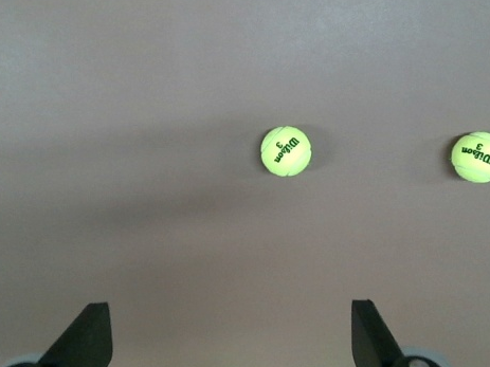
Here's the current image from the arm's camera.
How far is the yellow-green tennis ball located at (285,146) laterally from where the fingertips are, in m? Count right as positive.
0.049
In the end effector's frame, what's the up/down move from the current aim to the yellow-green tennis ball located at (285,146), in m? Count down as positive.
-0.033
